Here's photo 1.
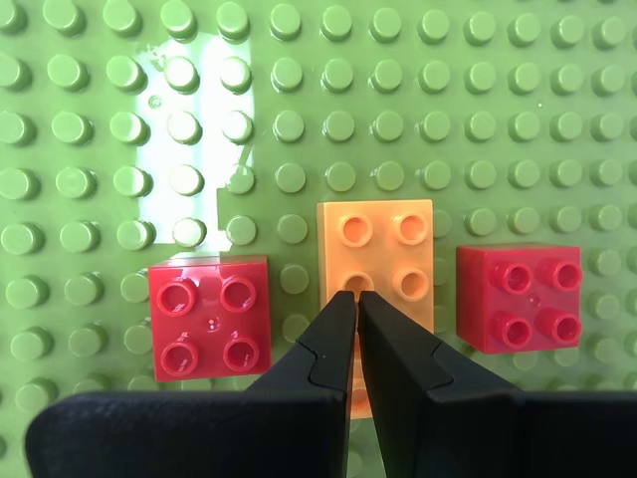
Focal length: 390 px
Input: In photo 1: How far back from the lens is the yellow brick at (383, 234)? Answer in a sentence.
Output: The depth is 11 cm.
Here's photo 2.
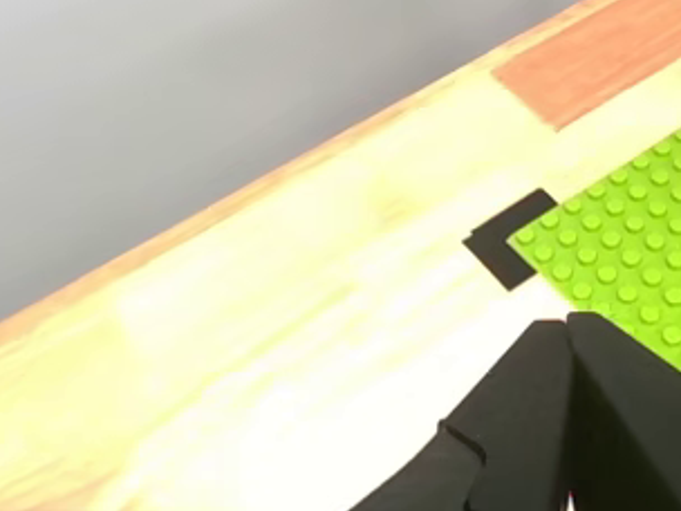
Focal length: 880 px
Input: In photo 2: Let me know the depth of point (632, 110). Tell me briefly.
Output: 51 cm.
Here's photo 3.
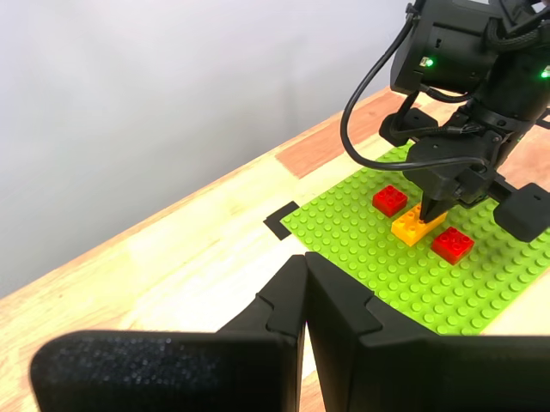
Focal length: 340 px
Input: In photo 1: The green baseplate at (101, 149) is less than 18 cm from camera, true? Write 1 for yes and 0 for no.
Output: 1
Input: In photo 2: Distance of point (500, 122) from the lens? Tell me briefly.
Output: Maybe 53 cm.
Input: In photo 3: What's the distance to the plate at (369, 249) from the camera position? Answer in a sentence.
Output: That's 42 cm.
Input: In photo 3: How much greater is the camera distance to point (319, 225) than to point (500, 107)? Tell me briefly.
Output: About 16 cm further away.
